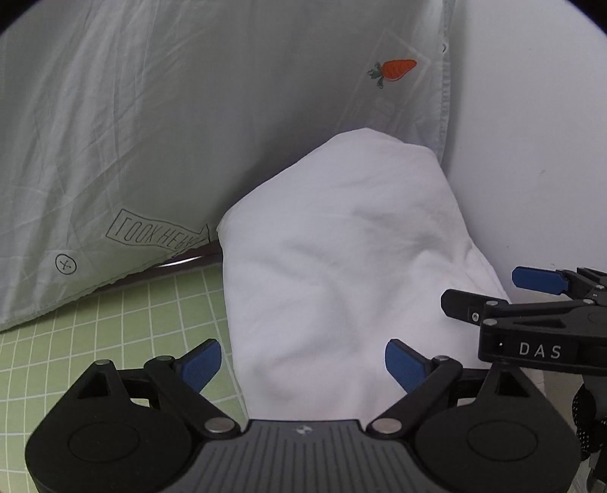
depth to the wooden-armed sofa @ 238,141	no wooden-armed sofa visible
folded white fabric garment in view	true
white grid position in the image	114,333
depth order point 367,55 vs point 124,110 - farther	point 367,55
